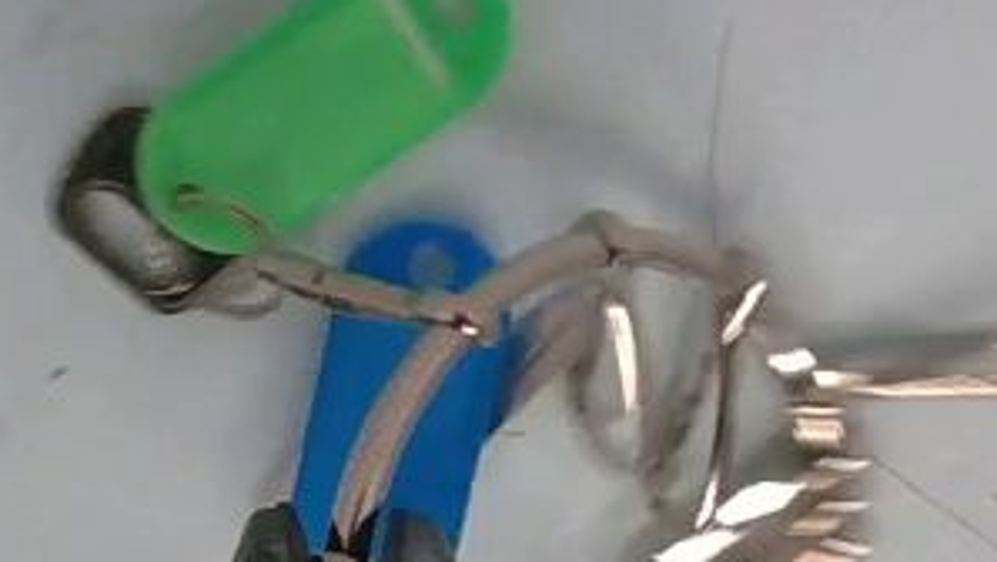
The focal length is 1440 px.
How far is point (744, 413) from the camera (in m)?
0.19
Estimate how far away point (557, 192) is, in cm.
18.0
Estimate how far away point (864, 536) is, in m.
0.20
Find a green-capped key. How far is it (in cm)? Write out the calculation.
Pixel: (379, 58)
Endpoints: (275, 25), (378, 170)
Size in pixels = √((378 − 275)² + (170 − 25)²) = 178 px
Physical size ≈ 2.1 cm
Depth = focal length × physical size / size in pixels = 1440 × 2.1 / 178 = 17.0 cm
